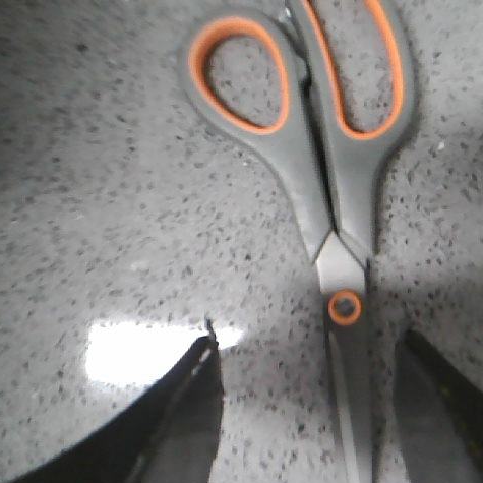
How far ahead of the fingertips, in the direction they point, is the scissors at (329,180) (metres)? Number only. 0.065
